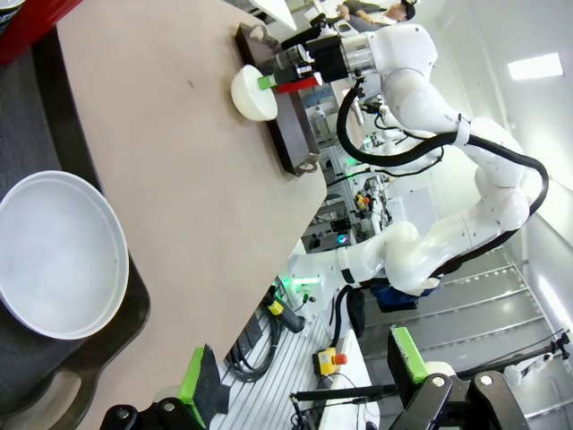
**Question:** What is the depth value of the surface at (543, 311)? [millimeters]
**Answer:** 2722 millimeters.

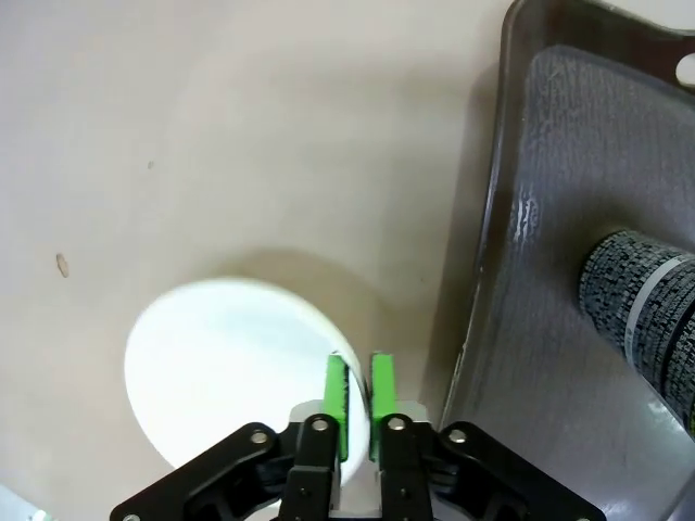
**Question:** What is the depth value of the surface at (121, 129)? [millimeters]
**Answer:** 174 millimeters.

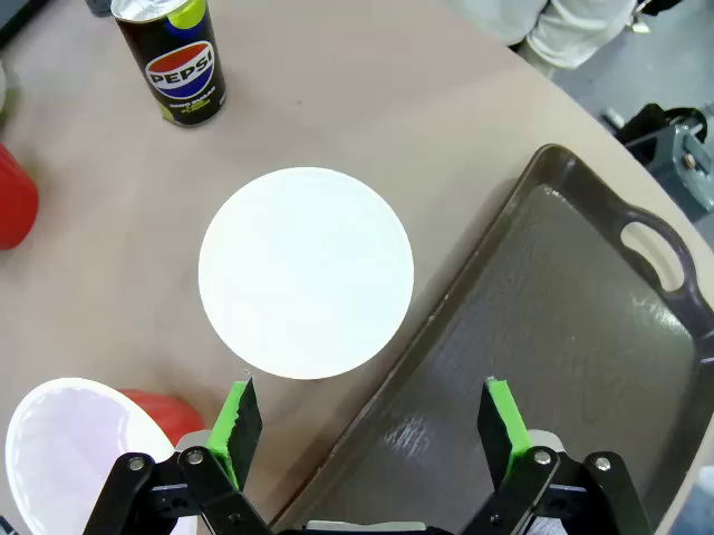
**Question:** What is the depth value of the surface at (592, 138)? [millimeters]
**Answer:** 306 millimeters.

